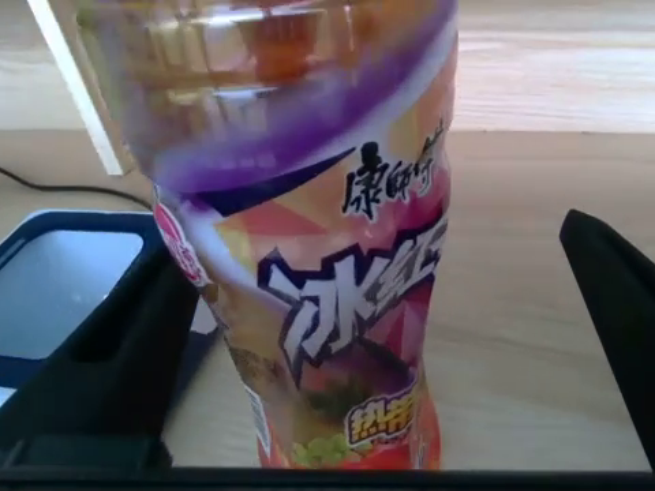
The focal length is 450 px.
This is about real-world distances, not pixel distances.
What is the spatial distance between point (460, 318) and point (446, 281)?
0.025 m

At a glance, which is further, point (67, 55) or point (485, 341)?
point (67, 55)

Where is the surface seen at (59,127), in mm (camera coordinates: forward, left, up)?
(506, 295, 130)

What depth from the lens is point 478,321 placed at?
200 millimetres

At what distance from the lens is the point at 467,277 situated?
221 millimetres

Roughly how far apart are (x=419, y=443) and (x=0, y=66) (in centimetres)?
56.6

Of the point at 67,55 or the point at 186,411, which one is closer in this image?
the point at 186,411

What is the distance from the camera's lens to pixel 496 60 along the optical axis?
0.329 m

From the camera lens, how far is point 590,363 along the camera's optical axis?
0.573 ft

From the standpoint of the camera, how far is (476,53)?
12.99 inches

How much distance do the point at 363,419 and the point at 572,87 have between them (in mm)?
326

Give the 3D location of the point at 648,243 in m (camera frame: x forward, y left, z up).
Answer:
(0.230, -0.176, 0.001)

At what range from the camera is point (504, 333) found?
193 mm

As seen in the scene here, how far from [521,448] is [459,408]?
0.086 ft

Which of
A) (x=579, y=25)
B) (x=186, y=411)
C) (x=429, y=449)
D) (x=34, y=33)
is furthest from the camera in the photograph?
(x=34, y=33)

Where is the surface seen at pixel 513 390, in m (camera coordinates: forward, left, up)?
(0.173, -0.075, -0.058)

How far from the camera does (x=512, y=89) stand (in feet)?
1.113

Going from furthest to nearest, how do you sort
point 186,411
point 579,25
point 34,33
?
point 34,33
point 579,25
point 186,411

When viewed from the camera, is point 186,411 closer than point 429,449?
No

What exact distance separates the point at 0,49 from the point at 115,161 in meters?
0.215

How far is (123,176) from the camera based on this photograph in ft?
1.280

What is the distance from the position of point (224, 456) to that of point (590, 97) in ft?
1.136

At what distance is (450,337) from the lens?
196 millimetres
